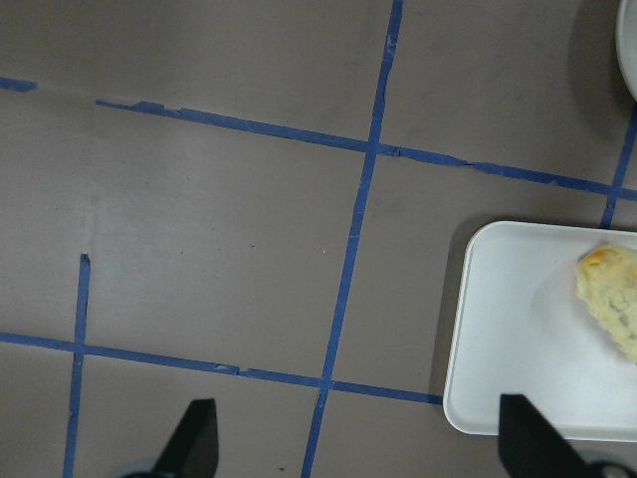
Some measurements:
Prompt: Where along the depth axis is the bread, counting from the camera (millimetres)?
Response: 416

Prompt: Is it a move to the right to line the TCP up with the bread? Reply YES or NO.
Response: YES

